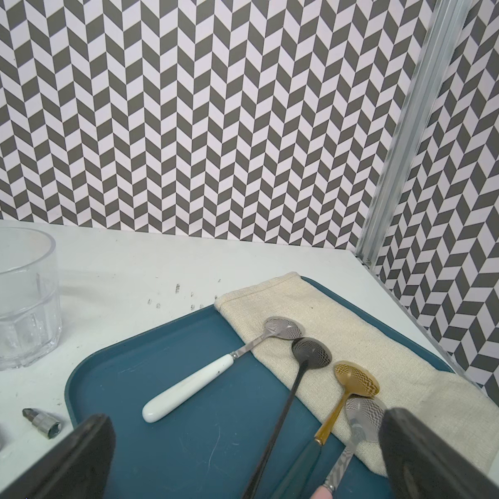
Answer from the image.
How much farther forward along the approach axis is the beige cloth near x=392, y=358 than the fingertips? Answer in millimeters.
154 mm
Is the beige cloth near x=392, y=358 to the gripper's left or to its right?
right
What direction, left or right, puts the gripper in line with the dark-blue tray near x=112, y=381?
left
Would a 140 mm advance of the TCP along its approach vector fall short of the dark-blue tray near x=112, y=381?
no
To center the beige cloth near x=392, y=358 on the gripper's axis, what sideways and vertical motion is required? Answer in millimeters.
right 172 mm; down 128 mm
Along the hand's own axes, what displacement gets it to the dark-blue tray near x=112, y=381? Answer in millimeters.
left 95 mm; down 103 mm; forward 103 mm
